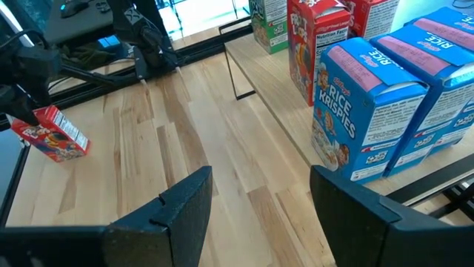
Which side of the blue cereal box at [371, 93] would you tap to send it toward the middle of the picture, left or right?
A. right
B. left
A.
If the image is split into two equal columns numbered 0 and 1 from the right, which holds the blue cereal box at [371, 93], column 0 or column 1?
A. column 1
B. column 0
B.
